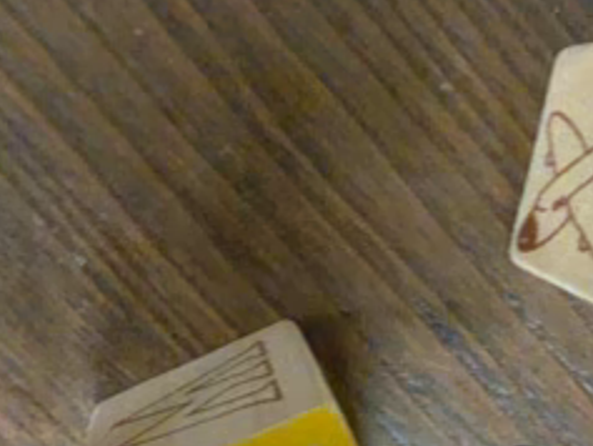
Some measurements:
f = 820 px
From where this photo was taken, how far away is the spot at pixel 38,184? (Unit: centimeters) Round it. 10 cm
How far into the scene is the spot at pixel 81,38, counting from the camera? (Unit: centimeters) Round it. 10 cm
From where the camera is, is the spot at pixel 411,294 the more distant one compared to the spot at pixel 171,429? yes
